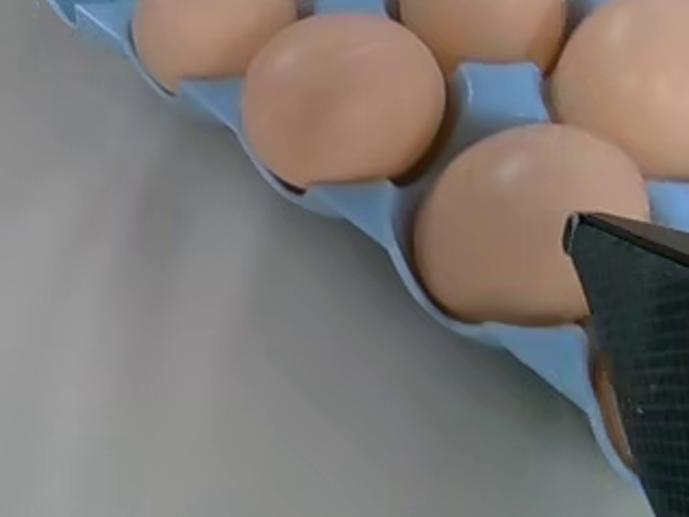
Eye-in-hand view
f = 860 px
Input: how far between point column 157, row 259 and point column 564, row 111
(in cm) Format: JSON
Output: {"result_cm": 10.1}
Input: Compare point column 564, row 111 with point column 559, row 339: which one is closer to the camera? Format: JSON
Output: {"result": "point column 559, row 339"}
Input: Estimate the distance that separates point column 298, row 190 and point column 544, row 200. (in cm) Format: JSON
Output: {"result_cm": 5.1}
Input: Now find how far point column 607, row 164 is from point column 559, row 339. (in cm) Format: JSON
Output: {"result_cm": 3.4}
